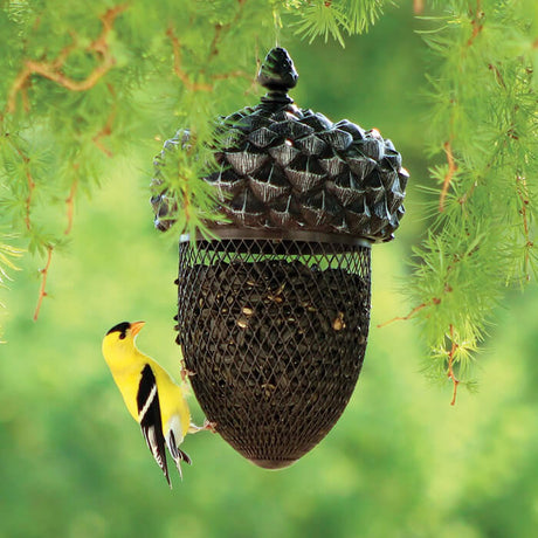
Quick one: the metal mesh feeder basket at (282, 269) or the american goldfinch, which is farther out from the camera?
american goldfinch
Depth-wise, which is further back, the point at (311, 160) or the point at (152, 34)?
point at (311, 160)
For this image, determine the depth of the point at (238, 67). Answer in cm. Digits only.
71.2
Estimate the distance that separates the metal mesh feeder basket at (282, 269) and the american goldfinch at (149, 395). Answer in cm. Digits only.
22.2
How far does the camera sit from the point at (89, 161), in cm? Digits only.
71.6
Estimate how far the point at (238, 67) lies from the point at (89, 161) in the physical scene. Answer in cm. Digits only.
9.3
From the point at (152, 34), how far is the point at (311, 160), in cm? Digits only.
17.7
